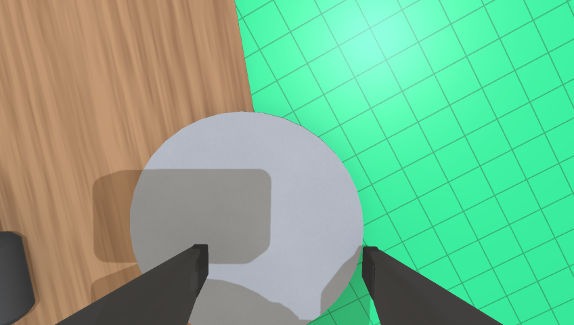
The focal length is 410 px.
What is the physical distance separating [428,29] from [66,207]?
16.4 cm

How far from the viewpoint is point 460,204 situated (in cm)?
16.7

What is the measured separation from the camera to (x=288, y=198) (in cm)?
16.4

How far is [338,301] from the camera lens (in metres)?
0.17

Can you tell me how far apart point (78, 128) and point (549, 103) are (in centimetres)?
18.9

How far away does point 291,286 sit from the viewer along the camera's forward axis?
0.554ft

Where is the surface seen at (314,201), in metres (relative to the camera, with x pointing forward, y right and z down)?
(0.164, 0.011, 0.016)

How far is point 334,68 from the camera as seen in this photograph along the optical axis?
0.528ft

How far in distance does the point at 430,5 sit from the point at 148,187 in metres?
0.13

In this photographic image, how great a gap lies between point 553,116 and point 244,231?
13.1 centimetres

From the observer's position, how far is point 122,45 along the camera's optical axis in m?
0.16

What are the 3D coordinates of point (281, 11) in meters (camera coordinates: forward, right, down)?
(0.159, -0.002, -0.059)

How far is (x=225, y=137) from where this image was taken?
161mm

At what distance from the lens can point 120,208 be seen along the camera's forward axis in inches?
6.75
